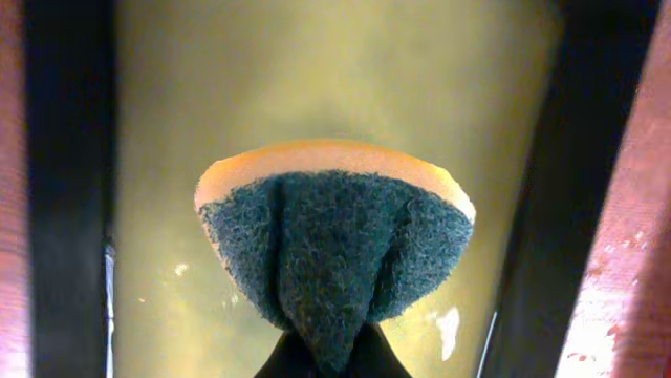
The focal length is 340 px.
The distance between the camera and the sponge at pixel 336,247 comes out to 6.7 cm.
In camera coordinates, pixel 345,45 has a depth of 14.0 cm.
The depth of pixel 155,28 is 13.7 cm.
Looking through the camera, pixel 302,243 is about 6.7 cm away.
